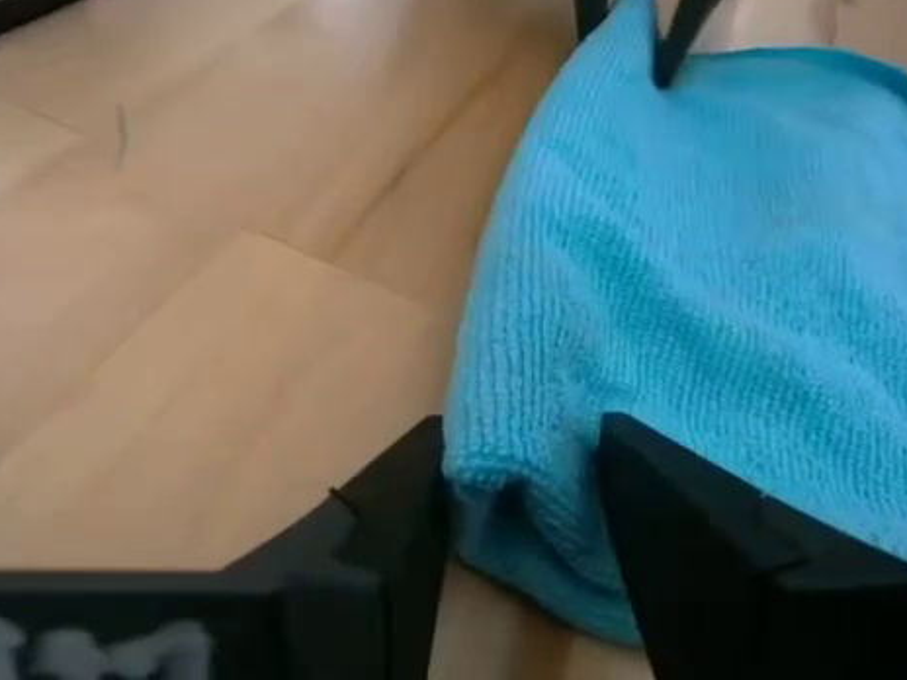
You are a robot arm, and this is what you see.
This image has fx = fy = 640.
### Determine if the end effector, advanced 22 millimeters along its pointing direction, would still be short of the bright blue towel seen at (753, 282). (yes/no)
yes

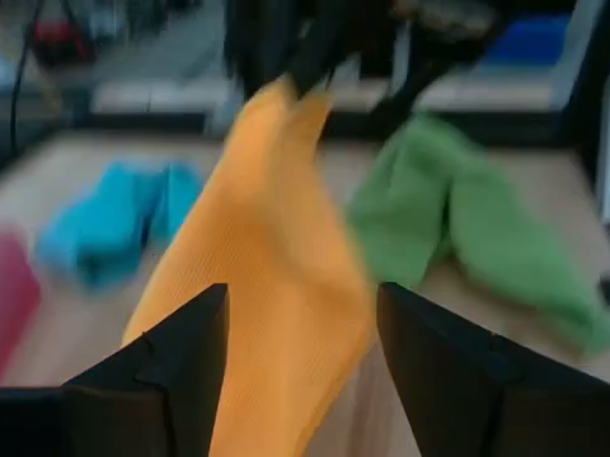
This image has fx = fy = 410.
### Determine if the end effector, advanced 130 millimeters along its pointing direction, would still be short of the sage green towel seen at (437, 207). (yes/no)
yes

